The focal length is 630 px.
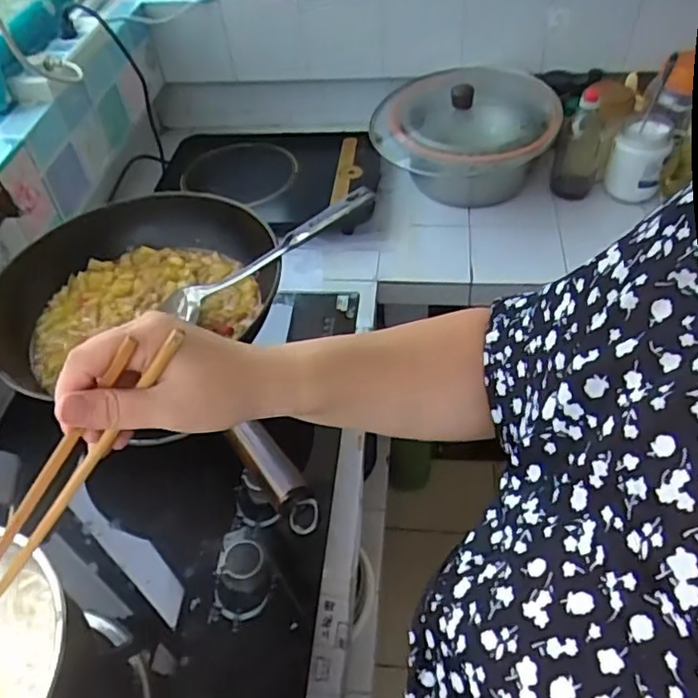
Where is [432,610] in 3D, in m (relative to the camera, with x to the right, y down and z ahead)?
(0.046, 0.143, 0.343)

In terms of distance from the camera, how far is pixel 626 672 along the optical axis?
9.40 inches

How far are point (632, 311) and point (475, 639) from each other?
0.170 meters

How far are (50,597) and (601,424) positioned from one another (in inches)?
15.48

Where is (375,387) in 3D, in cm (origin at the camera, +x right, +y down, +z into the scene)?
(1.7, 2.5, 39.7)

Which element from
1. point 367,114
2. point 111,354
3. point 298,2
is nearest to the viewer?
point 111,354

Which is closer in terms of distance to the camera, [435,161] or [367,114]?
[435,161]

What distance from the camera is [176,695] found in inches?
21.05

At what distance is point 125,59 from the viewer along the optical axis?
1110 mm

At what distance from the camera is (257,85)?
128.3 cm

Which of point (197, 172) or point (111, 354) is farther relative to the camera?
point (197, 172)

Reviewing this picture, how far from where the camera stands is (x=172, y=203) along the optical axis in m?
0.799

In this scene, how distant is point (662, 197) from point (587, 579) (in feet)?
3.239

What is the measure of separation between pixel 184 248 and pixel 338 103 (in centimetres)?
64.9

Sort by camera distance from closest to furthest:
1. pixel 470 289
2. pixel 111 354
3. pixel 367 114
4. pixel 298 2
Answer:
pixel 111 354, pixel 470 289, pixel 298 2, pixel 367 114

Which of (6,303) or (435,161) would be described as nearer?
(6,303)

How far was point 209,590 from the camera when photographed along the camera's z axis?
60.0cm

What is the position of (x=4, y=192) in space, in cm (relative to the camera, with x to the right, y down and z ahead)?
(-42.5, -19.3, 77.1)

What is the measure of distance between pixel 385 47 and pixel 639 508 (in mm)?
1135

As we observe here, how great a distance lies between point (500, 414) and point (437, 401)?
0.136 ft

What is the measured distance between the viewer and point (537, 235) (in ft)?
3.522

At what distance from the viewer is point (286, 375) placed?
1.208 ft

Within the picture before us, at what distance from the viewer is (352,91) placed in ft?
4.200
